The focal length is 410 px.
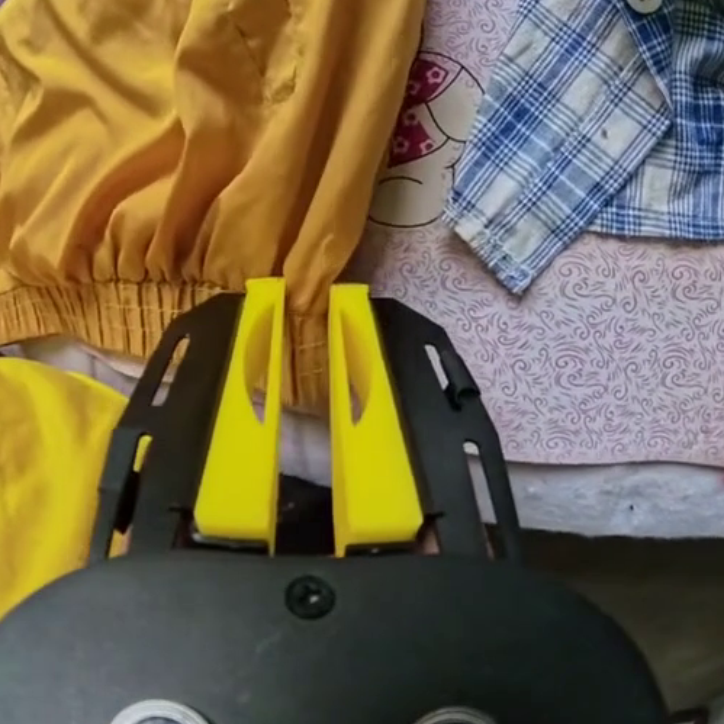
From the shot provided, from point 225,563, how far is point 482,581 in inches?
1.39

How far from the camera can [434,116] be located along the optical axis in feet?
0.47

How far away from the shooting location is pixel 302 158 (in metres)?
0.13

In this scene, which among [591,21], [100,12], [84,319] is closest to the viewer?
[591,21]

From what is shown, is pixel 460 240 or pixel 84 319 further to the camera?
pixel 84 319

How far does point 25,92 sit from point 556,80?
1.213 ft

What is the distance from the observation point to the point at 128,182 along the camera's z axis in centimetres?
18.5

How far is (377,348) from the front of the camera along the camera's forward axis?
0.310ft

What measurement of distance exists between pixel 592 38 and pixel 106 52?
0.26 m

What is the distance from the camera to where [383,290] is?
17.8cm

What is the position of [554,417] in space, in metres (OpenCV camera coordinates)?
(0.084, 0.026, 0.171)

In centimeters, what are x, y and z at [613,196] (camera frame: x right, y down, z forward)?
(9.9, -5.8, 13.3)

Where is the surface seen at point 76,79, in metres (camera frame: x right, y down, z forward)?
(-0.184, -0.177, 0.175)

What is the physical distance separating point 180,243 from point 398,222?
0.11 meters

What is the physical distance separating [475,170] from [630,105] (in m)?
0.07

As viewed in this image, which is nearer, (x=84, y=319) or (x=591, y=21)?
(x=591, y=21)

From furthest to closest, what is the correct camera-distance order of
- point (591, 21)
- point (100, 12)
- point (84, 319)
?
point (84, 319), point (100, 12), point (591, 21)

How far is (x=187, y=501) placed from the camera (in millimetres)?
63

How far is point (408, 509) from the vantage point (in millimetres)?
68

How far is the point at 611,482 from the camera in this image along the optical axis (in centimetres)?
17.8

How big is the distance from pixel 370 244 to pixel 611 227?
101 mm

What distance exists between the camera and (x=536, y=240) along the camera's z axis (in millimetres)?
145

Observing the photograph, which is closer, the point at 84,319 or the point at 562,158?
the point at 562,158
